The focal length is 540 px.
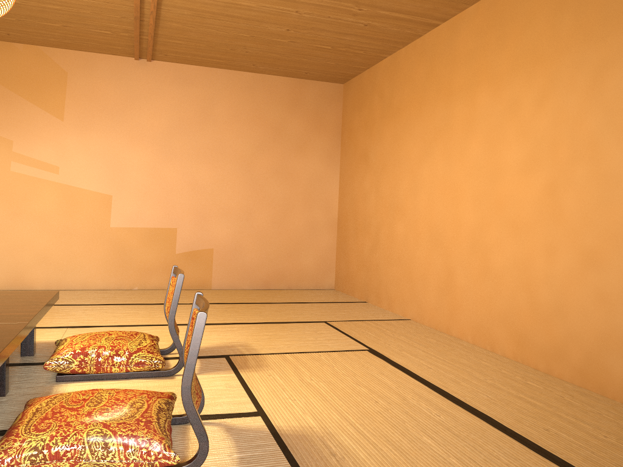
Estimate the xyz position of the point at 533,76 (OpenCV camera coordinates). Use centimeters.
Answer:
(139, -105, 338)

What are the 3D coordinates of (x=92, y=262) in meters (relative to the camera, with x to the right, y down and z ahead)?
(-2.34, 0.20, 5.77)

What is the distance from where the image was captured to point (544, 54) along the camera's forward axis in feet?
10.8

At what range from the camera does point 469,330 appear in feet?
13.0

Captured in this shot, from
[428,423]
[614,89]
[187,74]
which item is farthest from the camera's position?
[187,74]

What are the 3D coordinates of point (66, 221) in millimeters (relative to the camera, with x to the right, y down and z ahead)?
(-2577, -244, 5663)

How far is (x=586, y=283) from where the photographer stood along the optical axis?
294 centimetres

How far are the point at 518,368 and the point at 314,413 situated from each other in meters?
1.55

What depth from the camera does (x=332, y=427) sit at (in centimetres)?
224

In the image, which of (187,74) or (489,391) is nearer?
(489,391)

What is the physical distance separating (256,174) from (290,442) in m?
4.51

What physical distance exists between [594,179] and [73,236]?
4914mm

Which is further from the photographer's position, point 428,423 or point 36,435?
point 428,423

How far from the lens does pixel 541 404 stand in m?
2.64

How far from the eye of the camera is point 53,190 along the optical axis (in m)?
5.61

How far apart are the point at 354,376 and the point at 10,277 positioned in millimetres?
4214

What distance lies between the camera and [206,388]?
268 cm

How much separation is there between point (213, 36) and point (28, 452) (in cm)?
420

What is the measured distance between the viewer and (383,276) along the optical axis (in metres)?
5.35

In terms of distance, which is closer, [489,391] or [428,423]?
[428,423]

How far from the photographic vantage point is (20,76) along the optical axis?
546cm

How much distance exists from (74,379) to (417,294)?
292cm

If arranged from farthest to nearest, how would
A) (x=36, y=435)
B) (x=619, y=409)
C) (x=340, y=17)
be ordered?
1. (x=340, y=17)
2. (x=619, y=409)
3. (x=36, y=435)
